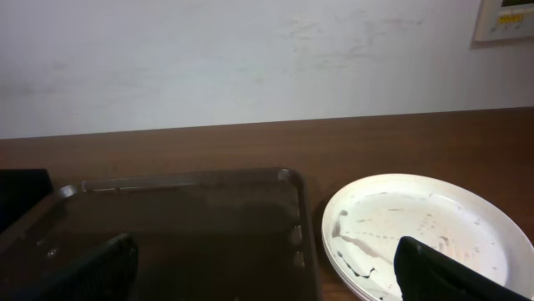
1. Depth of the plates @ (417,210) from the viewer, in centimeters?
Around 32.1 centimeters.
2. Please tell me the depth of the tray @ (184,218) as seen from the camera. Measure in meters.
Looks like 0.369 meters.
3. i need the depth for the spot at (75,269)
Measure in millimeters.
Approximately 67 millimeters.
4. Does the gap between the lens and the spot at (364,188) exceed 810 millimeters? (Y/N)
N
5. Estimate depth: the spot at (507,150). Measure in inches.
It's about 16.8 inches away.
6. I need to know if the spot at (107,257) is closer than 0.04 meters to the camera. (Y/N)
N
